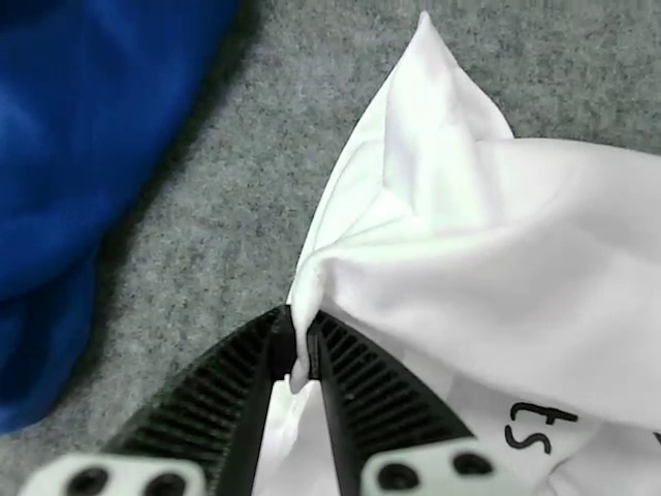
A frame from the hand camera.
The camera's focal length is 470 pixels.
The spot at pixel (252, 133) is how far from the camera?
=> 16.5 centimeters
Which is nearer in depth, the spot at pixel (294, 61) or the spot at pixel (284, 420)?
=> The spot at pixel (284, 420)
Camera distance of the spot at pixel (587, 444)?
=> 14.1 centimeters
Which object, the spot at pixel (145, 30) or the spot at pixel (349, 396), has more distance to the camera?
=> The spot at pixel (145, 30)
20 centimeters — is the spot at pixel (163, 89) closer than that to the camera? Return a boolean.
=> True
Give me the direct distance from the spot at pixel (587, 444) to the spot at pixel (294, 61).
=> 15.6 centimeters
